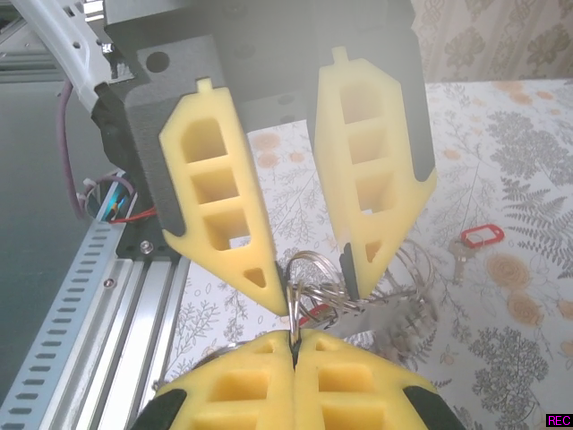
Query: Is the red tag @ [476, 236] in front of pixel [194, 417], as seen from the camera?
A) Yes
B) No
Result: B)
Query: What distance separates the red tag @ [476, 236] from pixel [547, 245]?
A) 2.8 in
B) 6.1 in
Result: A)
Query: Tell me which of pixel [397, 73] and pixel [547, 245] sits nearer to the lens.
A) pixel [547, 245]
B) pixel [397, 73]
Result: B)
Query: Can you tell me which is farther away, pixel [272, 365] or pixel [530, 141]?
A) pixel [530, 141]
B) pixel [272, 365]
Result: A)
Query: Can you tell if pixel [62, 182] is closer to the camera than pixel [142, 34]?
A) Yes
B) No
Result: B)
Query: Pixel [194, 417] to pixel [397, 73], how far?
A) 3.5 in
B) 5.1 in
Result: A)
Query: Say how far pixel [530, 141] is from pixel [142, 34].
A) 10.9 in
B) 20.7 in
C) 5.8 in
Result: B)
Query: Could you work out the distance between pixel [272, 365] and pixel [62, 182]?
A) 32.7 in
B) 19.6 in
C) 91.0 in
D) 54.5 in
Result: B)
